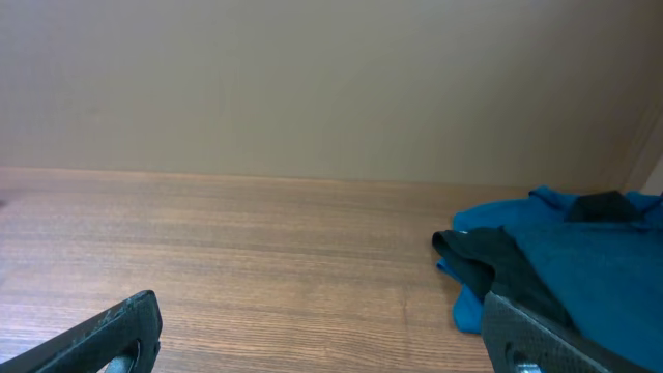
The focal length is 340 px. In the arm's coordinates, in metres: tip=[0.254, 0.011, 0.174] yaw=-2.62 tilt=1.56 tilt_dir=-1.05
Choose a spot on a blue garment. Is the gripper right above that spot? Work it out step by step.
Blue garment: pixel (595, 260)
Spot straight below the gripper: below the image
Error right in the image ≈ 0.299 m
Error up in the image ≈ 0.227 m
Image right, in the arm's axes = (cos(yaw), sin(yaw)) = (cos(-2.62), sin(-2.62)) = (-0.867, -0.498)
Image up, in the arm's axes = (-sin(yaw), cos(yaw)) = (0.498, -0.867)
Move = error right × image right + error up × image up = 0.299 × (-0.867, -0.498) + 0.227 × (0.498, -0.867) = (-0.146, -0.346) m
Goal = tip + move = (0.254, 0.011) + (-0.146, -0.346) = (0.108, -0.335) m
Length of the move = √((-0.146)² + (-0.346)²) = 0.376 m
Lined up (within 0.02 m)? 0.376 ≥ 0.02, so no
